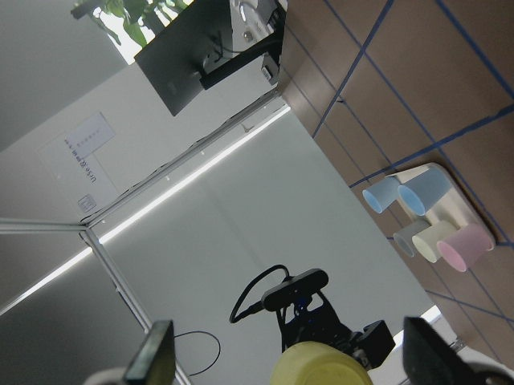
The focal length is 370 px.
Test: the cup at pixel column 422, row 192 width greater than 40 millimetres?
Yes
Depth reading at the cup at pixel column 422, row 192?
749 millimetres
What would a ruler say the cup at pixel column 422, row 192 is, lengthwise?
102 millimetres
